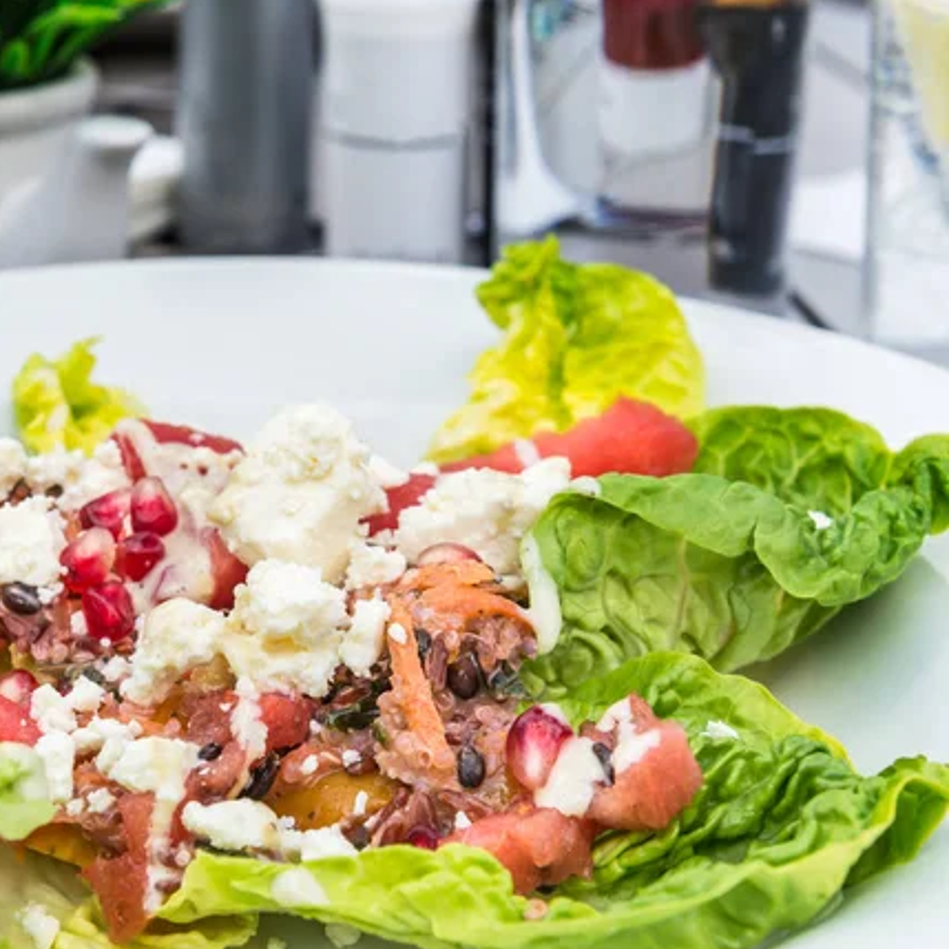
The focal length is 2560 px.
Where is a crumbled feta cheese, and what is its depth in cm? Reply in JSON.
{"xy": [483, 512], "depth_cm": 47.0}
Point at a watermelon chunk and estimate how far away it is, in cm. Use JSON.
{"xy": [578, 445], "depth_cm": 50.9}
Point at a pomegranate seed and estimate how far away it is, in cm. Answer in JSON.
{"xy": [534, 746], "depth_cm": 42.8}
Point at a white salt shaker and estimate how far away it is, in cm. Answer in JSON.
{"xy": [397, 113], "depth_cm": 69.4}
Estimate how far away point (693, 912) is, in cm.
38.7
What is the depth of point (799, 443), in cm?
50.4
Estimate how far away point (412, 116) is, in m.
0.69
